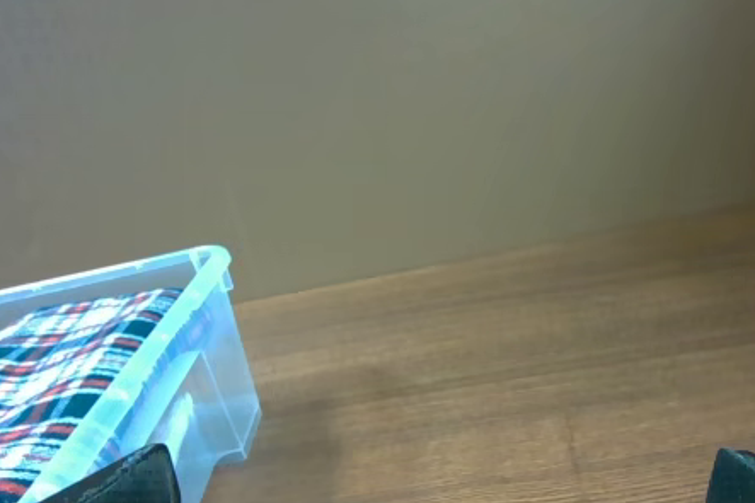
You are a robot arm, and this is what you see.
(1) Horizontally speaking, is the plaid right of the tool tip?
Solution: No
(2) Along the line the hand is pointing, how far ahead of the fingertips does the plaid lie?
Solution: 6.5 in
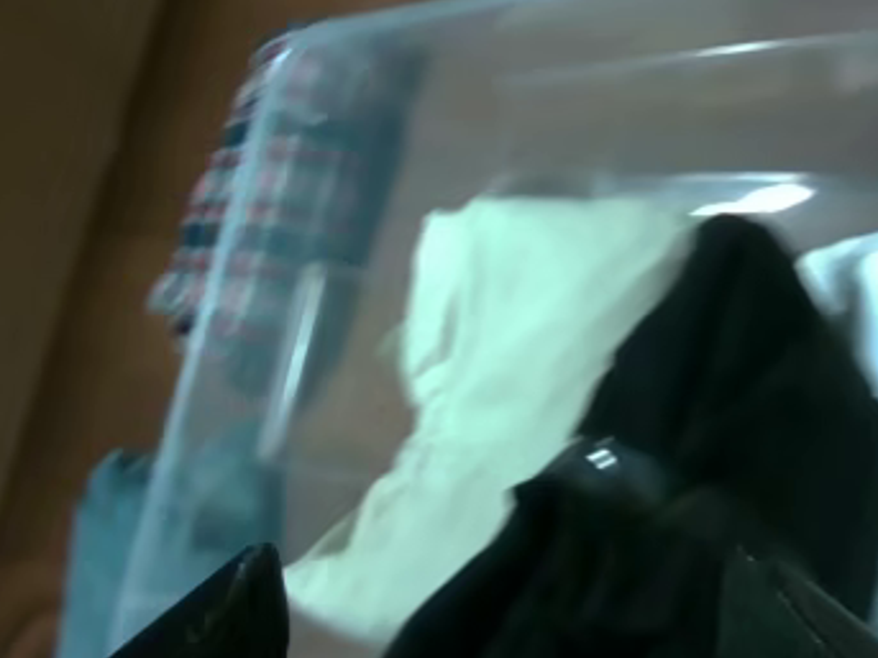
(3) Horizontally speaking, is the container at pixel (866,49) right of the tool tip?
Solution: Yes
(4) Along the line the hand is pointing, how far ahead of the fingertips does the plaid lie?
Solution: 11.5 in
